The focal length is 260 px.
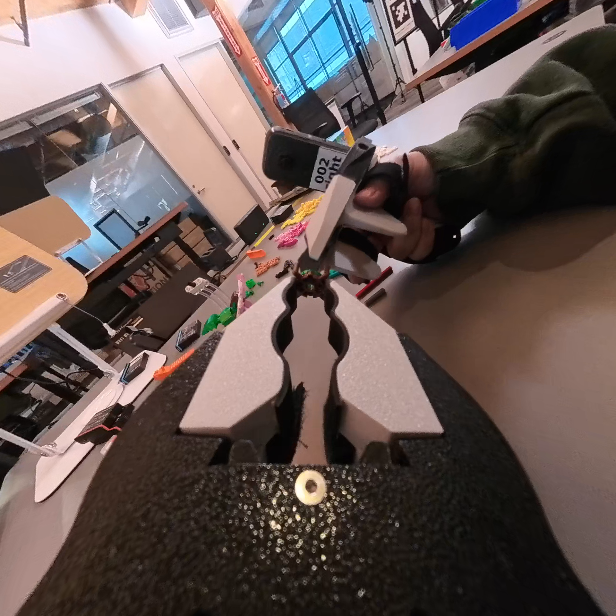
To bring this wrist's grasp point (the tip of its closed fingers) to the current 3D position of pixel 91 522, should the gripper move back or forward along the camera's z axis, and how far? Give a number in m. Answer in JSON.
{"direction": "back", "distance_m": 0.104}

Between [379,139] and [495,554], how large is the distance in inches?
34.57

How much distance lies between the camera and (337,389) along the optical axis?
0.074m

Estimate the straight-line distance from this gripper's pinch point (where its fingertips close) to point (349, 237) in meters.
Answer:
0.080

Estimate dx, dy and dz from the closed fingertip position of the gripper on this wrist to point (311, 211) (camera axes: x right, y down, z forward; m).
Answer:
(0.007, -0.202, 0.431)

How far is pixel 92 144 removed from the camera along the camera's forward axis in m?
3.185

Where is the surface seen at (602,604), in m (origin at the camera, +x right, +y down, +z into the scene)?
(0.094, 0.095, 0.083)

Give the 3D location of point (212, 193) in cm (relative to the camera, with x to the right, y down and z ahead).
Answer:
(-154.1, -185.3, 418.8)

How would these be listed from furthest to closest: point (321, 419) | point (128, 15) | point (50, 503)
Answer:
point (128, 15) > point (50, 503) > point (321, 419)

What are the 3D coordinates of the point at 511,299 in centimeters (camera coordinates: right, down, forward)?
(13.6, -0.5, 17.3)

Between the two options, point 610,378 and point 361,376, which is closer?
point 361,376

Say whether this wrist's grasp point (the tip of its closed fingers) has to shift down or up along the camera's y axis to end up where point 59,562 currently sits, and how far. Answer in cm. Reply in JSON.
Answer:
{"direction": "down", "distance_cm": 5.8}

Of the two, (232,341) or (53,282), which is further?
(53,282)

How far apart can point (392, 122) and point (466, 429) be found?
3.151ft

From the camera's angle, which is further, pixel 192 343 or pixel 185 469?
pixel 192 343

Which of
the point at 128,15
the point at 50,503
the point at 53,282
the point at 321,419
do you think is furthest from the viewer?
the point at 128,15

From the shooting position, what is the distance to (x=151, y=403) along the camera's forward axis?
6.9 cm

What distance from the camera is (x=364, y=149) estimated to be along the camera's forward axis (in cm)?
17.7

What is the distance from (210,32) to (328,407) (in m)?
6.073

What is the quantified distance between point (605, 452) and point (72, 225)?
192.3 cm

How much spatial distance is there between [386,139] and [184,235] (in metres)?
3.913

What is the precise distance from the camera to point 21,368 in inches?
47.32

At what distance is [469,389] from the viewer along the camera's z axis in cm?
14.8

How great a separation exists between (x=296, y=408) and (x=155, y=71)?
17.230 ft

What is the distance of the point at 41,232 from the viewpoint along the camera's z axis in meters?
1.239

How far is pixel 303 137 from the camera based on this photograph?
0.237 m

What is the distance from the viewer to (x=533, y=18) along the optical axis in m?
1.289
